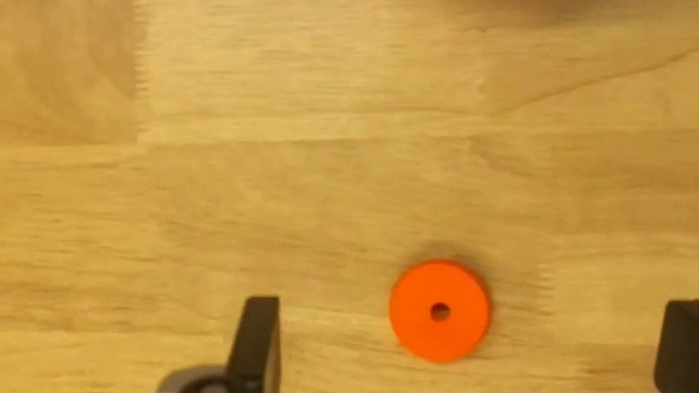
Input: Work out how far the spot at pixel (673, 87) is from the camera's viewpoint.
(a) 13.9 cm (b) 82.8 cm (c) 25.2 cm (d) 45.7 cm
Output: c
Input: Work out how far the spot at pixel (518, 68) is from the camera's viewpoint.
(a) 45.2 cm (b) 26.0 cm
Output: b
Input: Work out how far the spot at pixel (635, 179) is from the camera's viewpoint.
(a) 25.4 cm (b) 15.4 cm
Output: a
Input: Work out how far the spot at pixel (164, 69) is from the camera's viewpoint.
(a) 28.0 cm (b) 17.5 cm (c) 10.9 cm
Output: a
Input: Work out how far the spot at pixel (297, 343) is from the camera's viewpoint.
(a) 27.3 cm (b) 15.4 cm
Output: a
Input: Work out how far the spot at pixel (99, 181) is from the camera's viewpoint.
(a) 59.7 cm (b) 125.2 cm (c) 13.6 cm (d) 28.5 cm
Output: d
